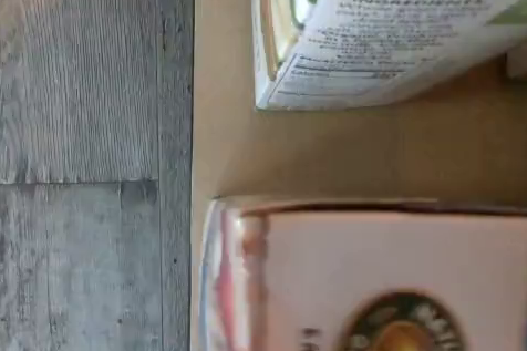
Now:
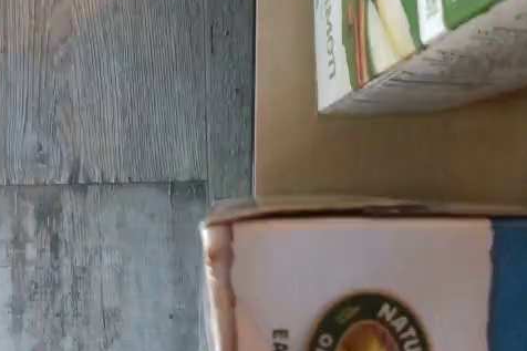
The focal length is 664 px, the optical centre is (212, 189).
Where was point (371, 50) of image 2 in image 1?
[274, 36]
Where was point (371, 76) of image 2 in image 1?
[277, 64]
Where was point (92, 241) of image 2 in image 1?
[39, 243]
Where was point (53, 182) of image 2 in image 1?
[0, 182]
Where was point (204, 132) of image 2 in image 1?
[155, 131]
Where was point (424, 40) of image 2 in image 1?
[299, 18]
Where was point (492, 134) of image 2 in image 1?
[438, 131]
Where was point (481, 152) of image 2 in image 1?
[426, 149]
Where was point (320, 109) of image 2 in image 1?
[257, 103]
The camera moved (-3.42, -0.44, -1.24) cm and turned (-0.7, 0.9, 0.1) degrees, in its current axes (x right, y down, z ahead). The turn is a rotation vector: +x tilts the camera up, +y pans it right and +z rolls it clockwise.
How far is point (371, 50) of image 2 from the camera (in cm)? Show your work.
In image 1: (274, 36)
Lens distortion: small
With the camera's turn undone = (274, 36) rotated by (0.7, -0.9, -0.1) degrees = (263, 28)
Parallax in x = 263 − 371 = -108 px
Pixels from centre = 263 − 212 = 51 px
Depth = (focal length × move right − pixels from centre × move ahead) ÷ parallax = (664 × (-3.42) − 51 × (-1.24)) ÷ (-108) = (-2270.88 − (-63.24)) ÷ (-108) = -2207.64 ÷ (-108) = 20.4 cm
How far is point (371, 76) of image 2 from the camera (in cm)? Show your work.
In image 1: (277, 64)
Lens distortion: small
With the camera's turn undone = (277, 64) rotated by (0.7, -0.9, -0.1) degrees = (266, 56)
Parallax in x = 266 − 371 = -105 px
Pixels from centre = 266 − 212 = 54 px
Depth = (focal length × move right − pixels from centre × move ahead) ÷ parallax = (664 × (-3.42) − 54 × (-1.24)) ÷ (-105) = (-2270.88 − (-66.96)) ÷ (-105) = -2203.92 ÷ (-105) = 21.0 cm
